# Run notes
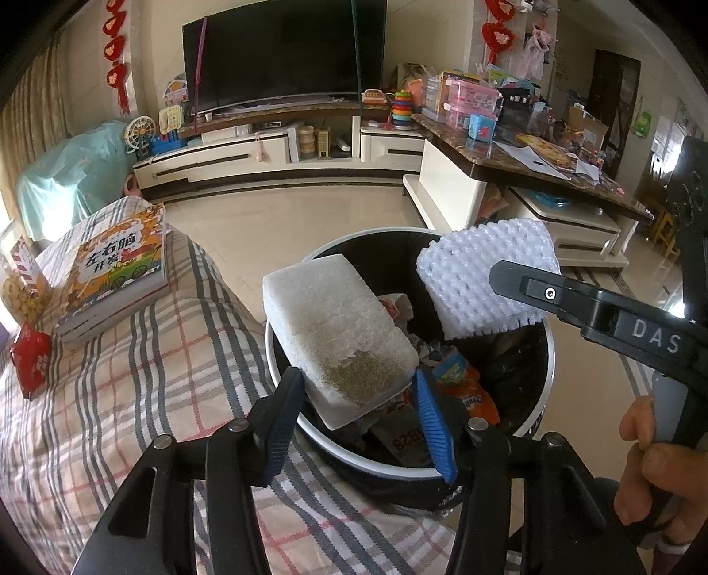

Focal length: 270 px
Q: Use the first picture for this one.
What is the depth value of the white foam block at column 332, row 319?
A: Roughly 12 cm.
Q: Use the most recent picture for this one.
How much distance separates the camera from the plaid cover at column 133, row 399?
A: Roughly 14 cm.
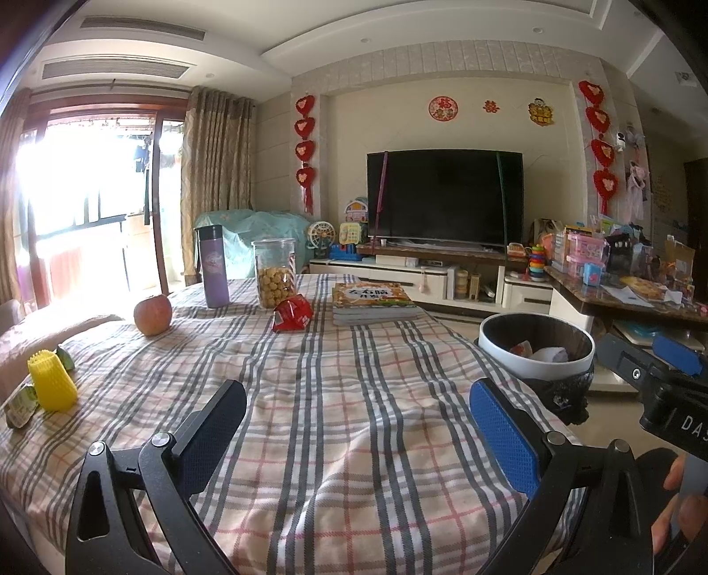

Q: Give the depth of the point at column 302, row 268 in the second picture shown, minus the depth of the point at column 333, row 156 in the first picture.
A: 79 cm.
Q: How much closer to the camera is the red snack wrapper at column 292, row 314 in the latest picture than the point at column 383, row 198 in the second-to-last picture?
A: 88 cm.
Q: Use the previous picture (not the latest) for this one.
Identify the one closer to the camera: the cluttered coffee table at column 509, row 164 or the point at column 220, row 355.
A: The point at column 220, row 355.
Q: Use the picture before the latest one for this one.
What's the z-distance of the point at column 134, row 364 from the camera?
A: Roughly 16 cm.
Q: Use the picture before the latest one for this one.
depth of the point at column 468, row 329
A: Roughly 16 cm.
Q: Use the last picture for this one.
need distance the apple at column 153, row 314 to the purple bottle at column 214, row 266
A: Roughly 19 cm.
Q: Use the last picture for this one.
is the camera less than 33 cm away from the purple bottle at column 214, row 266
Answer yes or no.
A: No.
